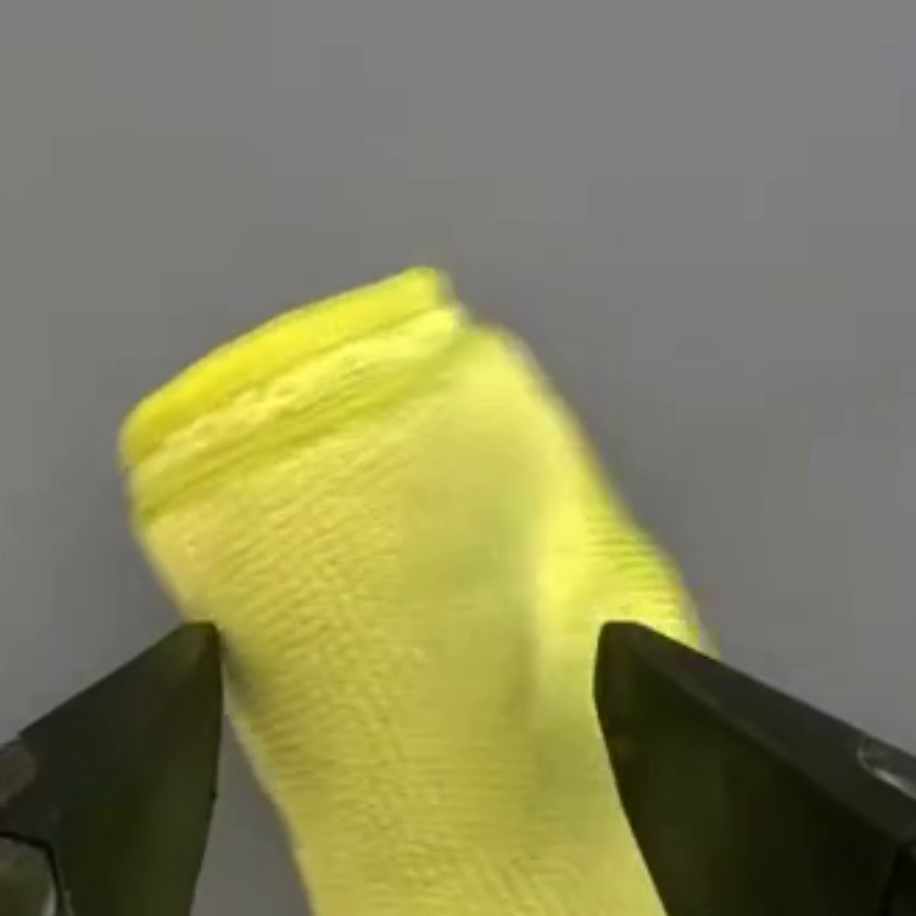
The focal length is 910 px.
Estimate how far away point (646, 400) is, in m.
0.135
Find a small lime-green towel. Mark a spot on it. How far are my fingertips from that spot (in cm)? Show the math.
Where the fingertips would meet: at (410, 670), depth ≈ 11.0 cm
Small lime-green towel: at (378, 512), depth ≈ 10.4 cm
Forward = object depth - fingertip depth = 10.4 - 11.0 = -0.6 cm
Right of the fingertips ≈ -0.4 cm
Down from the fingertips ≈ -1.9 cm
Distance = sqrt(forward^2 + right^2 + down^2) = sqrt((-0.6)^2 + (-0.4)^2 + (-1.9)^2) = 2.0 cm
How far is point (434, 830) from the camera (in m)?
0.108
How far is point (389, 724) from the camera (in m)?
0.106
